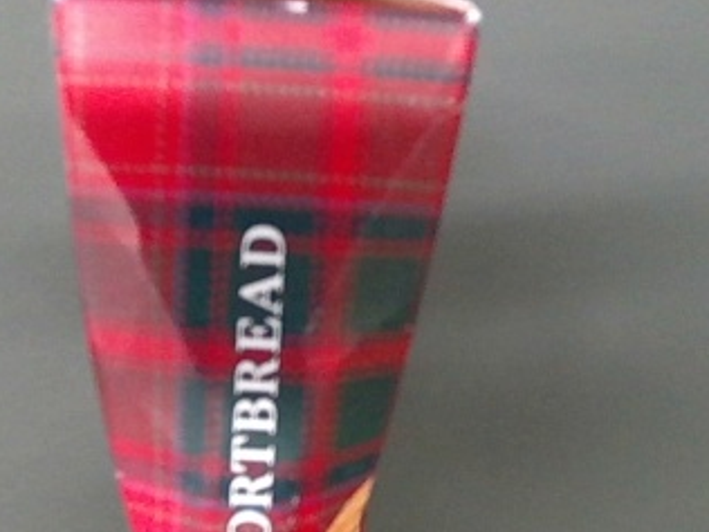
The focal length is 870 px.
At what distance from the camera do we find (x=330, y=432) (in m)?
0.098

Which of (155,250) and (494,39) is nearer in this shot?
(155,250)

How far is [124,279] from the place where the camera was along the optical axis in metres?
0.095

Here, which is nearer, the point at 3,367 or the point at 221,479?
the point at 221,479

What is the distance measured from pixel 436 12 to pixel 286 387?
0.141 feet

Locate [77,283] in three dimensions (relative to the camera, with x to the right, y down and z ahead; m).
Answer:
(-0.083, 0.006, 0.258)

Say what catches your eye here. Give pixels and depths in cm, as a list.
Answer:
- tartan box [261, 315]: 9.3 cm

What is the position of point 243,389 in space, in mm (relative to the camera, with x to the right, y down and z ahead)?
(-12, 13, 94)

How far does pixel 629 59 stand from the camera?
9.74 inches

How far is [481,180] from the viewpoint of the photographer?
0.254 m

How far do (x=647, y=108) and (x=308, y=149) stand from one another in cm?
18.4

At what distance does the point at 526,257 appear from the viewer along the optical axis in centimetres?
25.9

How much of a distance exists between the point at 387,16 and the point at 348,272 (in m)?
0.027

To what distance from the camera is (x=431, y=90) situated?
94 millimetres

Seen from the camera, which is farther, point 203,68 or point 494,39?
point 494,39

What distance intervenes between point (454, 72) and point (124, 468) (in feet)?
0.193

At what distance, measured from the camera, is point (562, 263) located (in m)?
0.260

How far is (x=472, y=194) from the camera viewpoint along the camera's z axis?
25.5 centimetres
